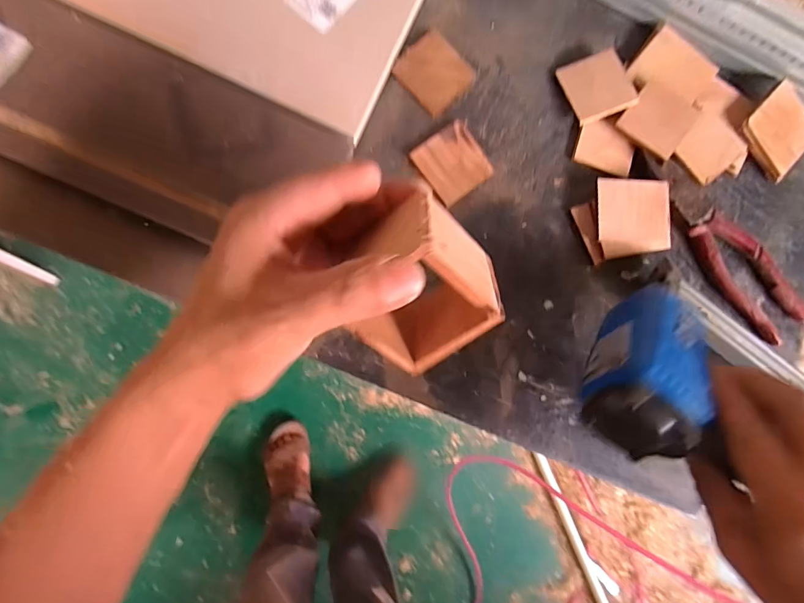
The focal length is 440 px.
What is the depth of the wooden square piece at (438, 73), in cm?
35.4
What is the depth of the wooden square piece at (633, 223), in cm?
35.5
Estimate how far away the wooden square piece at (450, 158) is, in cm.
35.0
